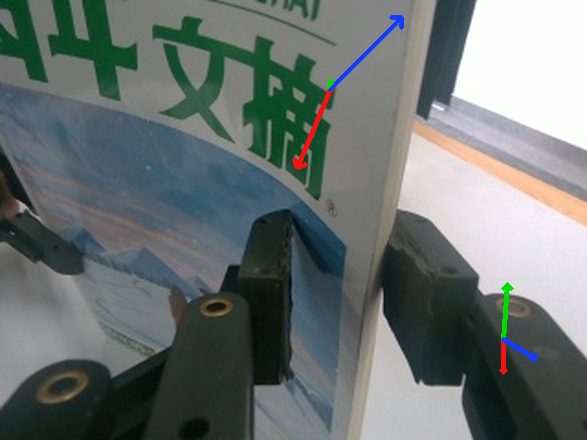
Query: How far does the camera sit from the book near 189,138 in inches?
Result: Close to 4.5 inches.
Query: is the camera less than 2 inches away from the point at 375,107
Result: Nope.
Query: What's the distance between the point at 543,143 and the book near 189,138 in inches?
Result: Around 74.0 inches, point to point.
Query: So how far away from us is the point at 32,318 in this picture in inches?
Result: It's 11.4 inches away.
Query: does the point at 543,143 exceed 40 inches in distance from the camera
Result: Yep.
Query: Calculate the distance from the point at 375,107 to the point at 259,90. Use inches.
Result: It comes to 1.1 inches.
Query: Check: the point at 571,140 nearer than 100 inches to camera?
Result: Yep.
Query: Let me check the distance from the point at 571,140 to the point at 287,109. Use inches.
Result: Straight line: 73.6 inches.
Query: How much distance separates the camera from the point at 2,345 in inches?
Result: Close to 10.7 inches.
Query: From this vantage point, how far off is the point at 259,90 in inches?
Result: That's 3.4 inches.
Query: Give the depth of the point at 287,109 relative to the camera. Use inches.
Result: Estimated at 3.4 inches.
